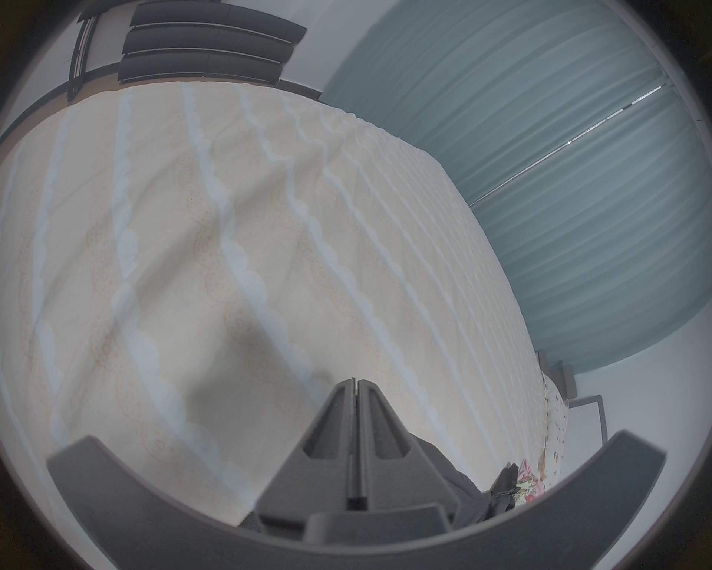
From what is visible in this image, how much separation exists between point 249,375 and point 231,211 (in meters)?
0.113

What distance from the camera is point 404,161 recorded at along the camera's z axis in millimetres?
460

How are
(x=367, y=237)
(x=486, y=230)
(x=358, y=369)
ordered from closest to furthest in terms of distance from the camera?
(x=358, y=369)
(x=367, y=237)
(x=486, y=230)

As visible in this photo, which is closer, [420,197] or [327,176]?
[327,176]

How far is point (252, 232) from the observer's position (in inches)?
5.06

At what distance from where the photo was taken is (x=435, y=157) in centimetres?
111.9

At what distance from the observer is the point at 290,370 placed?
0.111 m

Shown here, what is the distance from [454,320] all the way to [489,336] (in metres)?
0.174

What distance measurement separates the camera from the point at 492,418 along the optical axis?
25.9 cm

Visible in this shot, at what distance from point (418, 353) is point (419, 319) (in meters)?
0.040

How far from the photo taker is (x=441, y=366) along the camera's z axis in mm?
210

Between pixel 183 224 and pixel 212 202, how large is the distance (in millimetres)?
28

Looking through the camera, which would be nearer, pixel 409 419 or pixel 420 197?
pixel 409 419

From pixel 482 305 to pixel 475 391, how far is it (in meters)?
0.213

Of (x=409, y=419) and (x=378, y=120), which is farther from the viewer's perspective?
(x=378, y=120)

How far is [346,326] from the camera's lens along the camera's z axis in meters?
0.151

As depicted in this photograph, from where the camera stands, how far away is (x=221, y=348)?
92mm

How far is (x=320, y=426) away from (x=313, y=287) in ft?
0.332

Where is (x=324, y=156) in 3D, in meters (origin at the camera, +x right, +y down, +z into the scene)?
(-0.040, -0.168, 0.223)

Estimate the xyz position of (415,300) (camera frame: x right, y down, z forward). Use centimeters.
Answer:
(7.3, 1.8, 22.4)

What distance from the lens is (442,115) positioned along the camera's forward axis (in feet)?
3.132

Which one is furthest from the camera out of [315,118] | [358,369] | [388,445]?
[315,118]

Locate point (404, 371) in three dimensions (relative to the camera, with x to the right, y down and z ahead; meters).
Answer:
(0.047, 0.082, 0.170)
